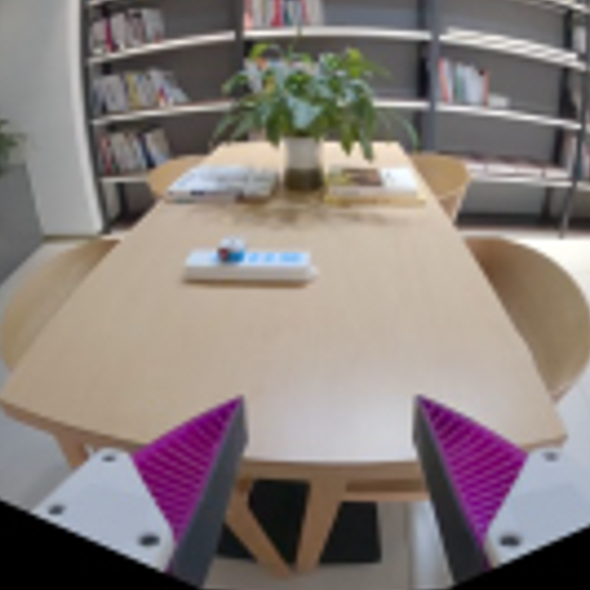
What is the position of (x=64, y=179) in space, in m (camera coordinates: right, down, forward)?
(-1.610, -0.737, 2.242)

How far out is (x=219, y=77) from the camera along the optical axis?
7.082ft

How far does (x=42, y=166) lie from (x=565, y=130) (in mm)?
3692

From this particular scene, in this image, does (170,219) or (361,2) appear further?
(361,2)

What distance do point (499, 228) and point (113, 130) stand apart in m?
2.765

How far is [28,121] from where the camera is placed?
2003 millimetres

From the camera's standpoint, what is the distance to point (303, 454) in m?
0.349

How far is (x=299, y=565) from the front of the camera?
0.737 meters

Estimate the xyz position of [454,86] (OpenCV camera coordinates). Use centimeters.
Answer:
(93.4, -121.7, 191.1)

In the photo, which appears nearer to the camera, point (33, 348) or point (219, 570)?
point (33, 348)

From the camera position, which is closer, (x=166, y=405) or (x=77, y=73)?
(x=166, y=405)

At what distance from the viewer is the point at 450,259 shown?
624mm

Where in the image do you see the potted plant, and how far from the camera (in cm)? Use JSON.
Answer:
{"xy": [308, 104], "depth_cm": 73.5}

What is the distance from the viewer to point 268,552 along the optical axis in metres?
0.652

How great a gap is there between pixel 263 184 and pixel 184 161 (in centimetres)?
57.4

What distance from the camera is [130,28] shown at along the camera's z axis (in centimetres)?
181.6

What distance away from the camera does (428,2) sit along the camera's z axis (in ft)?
5.202

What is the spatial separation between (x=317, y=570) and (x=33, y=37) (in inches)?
121.22
